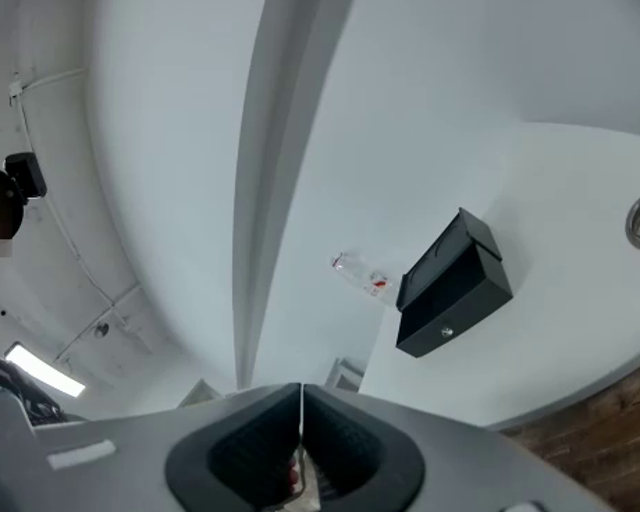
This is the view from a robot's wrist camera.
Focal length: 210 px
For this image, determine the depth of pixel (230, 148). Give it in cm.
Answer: 61.5
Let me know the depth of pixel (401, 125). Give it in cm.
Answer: 54.1
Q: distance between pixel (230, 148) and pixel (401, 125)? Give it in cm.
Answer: 51.5
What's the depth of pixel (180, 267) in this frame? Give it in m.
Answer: 1.213
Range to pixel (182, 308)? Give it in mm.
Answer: 1605
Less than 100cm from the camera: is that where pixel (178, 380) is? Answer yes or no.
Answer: No
